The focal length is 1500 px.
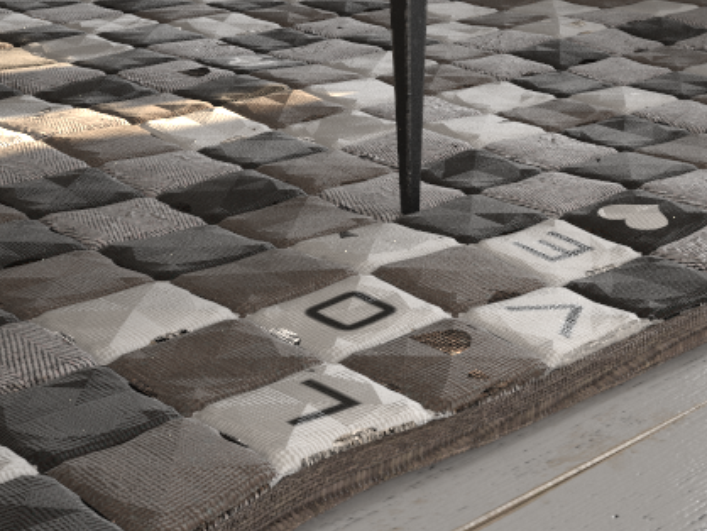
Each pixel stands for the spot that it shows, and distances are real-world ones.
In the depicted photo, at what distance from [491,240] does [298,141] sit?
37 centimetres

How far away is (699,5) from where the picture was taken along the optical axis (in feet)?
7.08

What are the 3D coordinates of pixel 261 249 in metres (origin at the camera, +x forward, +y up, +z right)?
(1.21, 0.01, -0.07)

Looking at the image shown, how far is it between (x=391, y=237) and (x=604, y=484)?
38 centimetres

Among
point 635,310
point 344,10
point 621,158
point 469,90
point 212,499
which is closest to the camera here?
point 212,499

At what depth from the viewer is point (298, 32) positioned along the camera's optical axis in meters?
2.01

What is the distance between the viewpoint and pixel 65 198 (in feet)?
4.40

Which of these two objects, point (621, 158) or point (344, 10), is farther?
point (344, 10)

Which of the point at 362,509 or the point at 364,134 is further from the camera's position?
the point at 364,134

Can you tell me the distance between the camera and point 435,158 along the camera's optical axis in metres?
1.45

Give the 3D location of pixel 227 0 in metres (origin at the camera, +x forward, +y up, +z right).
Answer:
(2.21, 0.39, -0.18)

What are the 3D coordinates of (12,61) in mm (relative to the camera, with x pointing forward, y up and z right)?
(1838, 244, -402)

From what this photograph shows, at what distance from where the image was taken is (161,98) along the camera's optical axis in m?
1.67

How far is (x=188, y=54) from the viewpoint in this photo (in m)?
1.86

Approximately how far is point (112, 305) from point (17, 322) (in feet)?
0.21

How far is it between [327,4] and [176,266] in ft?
3.45

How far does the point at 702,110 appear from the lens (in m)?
1.61

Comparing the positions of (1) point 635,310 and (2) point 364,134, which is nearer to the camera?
(1) point 635,310

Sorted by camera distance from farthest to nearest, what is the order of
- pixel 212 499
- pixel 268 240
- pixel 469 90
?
1. pixel 469 90
2. pixel 268 240
3. pixel 212 499

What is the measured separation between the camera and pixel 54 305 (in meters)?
1.11

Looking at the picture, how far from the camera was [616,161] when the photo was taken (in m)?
1.41

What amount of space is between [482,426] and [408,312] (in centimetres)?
16

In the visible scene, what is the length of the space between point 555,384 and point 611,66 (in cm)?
92
